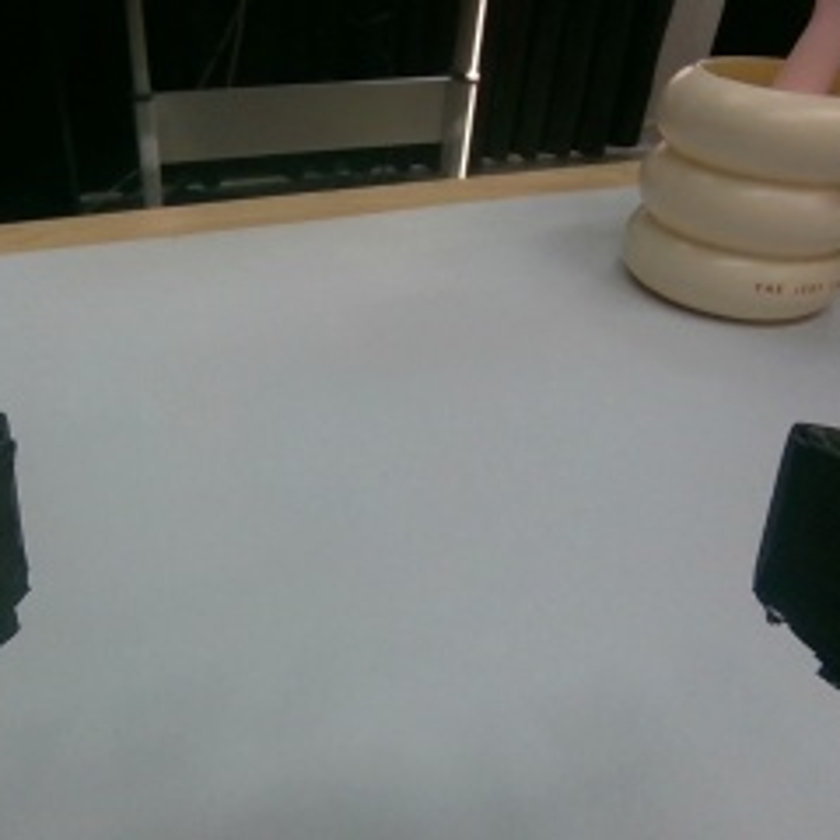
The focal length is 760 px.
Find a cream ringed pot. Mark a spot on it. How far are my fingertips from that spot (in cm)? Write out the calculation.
Where the fingertips would meet: pixel (383, 471), depth ~ 11.4 cm
Cream ringed pot: pixel (757, 183), depth ~ 31.8 cm
Forward = object depth - fingertip depth = 31.8 - 11.4 = 20.4 cm
Right of the fingertips ~ 17.5 cm
Down from the fingertips ~ -10.7 cm
Straight-line distance = sqrt(forward**2 + right**2 + down**2) = sqrt(20.4**2 + 17.5**2 + (-10.7)**2) = 28.9 cm
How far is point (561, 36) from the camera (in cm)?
213.4
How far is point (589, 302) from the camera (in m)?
0.363
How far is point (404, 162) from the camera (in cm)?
205.8
